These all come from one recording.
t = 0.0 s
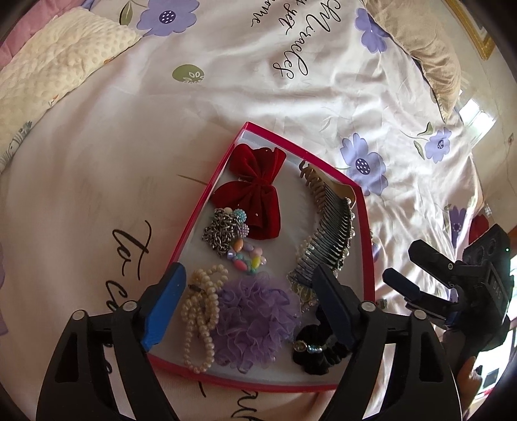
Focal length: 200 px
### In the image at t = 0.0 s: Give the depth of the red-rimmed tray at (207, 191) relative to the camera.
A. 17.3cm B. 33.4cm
A

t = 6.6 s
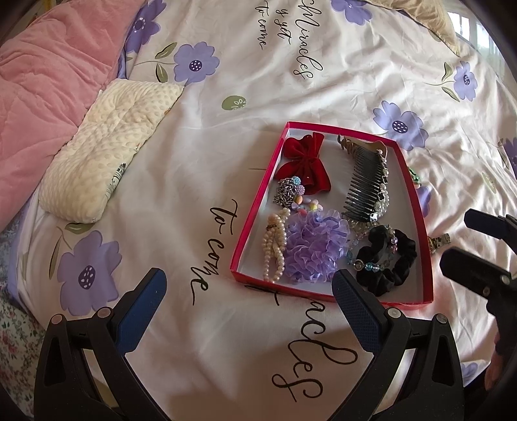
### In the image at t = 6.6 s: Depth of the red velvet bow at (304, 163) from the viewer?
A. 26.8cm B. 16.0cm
A

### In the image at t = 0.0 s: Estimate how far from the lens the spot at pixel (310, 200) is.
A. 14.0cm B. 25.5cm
B

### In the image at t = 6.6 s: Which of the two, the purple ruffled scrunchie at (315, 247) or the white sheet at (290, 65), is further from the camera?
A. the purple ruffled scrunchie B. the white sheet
B

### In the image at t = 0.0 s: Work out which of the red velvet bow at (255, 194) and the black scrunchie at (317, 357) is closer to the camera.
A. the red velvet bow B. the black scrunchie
B

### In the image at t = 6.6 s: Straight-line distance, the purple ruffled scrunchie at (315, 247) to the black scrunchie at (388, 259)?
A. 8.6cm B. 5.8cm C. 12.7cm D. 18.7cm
A

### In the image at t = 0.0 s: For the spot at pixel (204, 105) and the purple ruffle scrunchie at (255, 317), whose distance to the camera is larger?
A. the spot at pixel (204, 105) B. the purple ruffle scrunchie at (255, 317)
A

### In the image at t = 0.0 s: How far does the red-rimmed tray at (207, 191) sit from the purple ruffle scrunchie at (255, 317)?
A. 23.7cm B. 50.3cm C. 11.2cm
C

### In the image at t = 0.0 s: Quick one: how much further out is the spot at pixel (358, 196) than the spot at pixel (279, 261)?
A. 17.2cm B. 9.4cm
B

